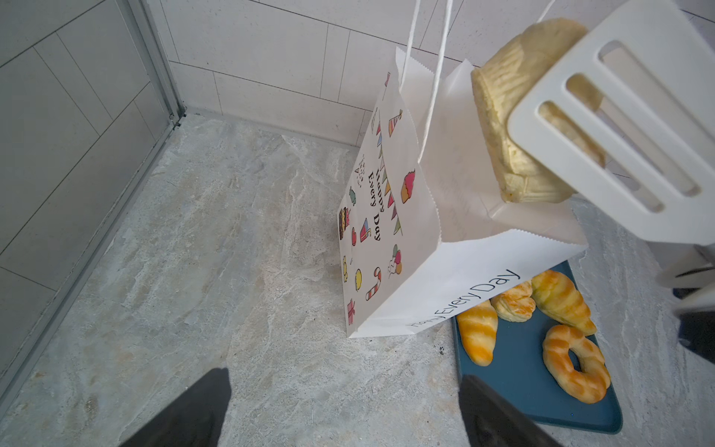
Along the gripper's pointing direction, how far is the fingertip plane from the dark teal tray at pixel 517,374 in cm? A rough figure will do. Format: JSON
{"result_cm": 20}
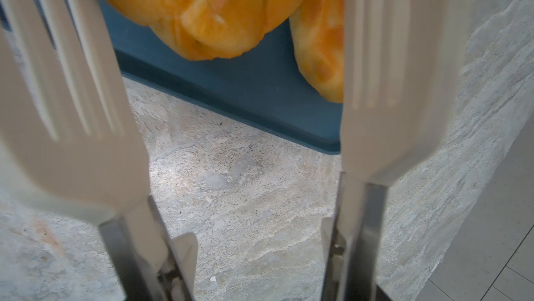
Along the gripper's pointing direction, how far is the fingertip plane from the croissant at pixel 317,19 in cm? A rough figure will do. Format: JSON
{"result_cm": 7}
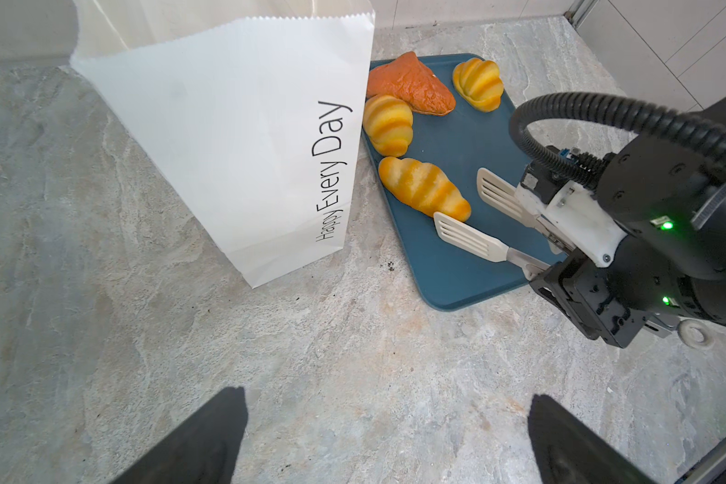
Along the gripper's pointing direction, how far is the fingertip plane from the croissant at pixel 417,182 in cm? A rough figure will do. Format: JSON
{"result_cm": 30}
